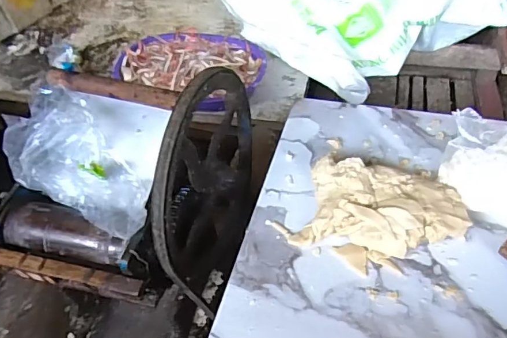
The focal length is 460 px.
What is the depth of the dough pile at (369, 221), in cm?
50.2
